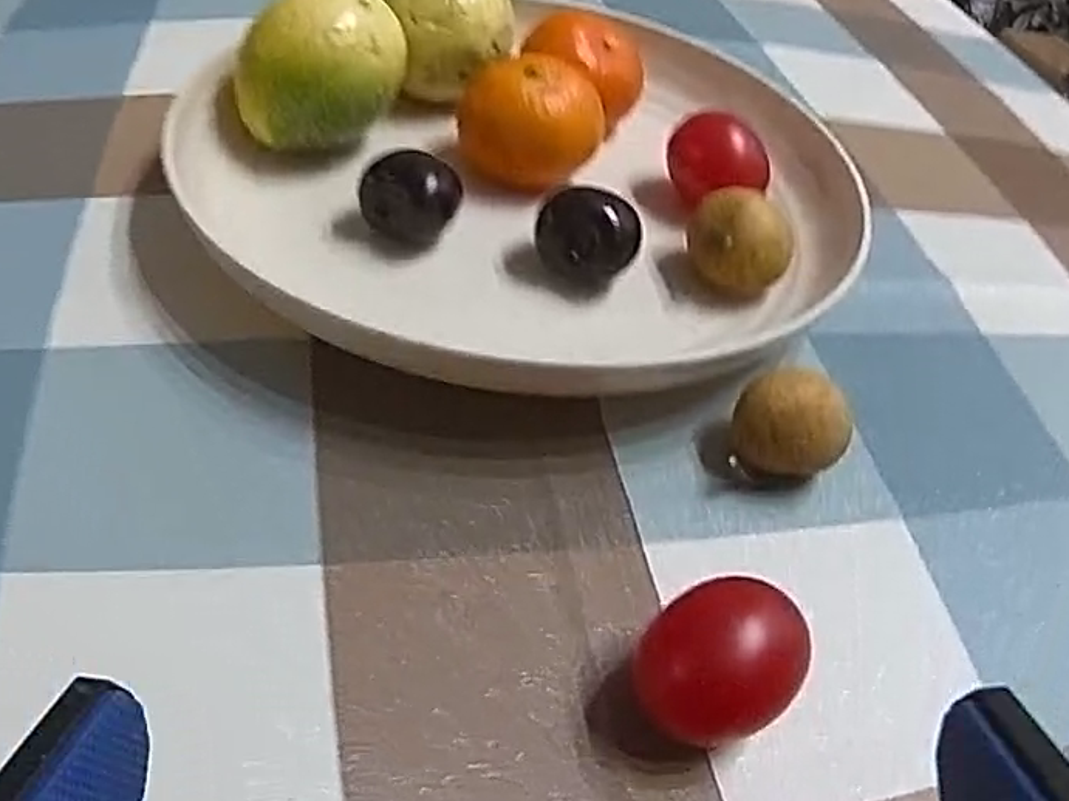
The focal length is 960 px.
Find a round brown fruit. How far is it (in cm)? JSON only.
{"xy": [791, 418], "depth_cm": 24.6}
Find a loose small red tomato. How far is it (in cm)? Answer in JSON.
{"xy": [718, 662], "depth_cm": 18.4}
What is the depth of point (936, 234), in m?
0.375
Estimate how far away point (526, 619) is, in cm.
21.8
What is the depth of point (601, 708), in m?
0.204
